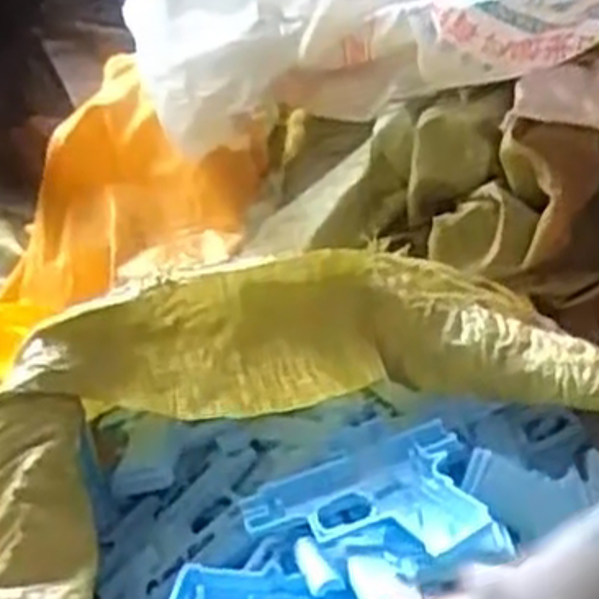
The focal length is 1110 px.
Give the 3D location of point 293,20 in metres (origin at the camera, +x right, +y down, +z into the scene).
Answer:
(-0.004, -0.332, 1.352)

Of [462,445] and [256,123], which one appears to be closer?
[462,445]

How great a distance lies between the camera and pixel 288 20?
1350 millimetres

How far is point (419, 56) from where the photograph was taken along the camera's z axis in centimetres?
121.7

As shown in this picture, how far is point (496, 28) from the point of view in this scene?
1.123 metres

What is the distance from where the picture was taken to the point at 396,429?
0.746 m

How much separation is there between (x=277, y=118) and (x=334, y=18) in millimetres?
193

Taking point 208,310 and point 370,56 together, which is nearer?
point 208,310

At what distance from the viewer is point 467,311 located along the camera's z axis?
761 millimetres

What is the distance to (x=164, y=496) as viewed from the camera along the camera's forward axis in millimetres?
806

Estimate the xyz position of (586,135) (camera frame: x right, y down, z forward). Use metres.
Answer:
(0.305, -0.176, 1.162)

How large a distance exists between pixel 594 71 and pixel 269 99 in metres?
0.403

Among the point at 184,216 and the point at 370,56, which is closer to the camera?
the point at 370,56

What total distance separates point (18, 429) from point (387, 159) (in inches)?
25.05

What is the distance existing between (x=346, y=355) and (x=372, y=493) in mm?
113

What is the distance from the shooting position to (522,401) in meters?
0.728

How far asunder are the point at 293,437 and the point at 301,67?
66.8 centimetres

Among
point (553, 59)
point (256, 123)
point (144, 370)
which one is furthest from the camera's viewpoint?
point (256, 123)

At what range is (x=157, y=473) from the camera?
80.1cm

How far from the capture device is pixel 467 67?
1.195m

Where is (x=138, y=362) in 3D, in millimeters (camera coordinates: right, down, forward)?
(-104, 42, 746)

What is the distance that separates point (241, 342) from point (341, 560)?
17.9cm

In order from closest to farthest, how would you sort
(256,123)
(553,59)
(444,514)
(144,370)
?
(444,514) < (144,370) < (553,59) < (256,123)
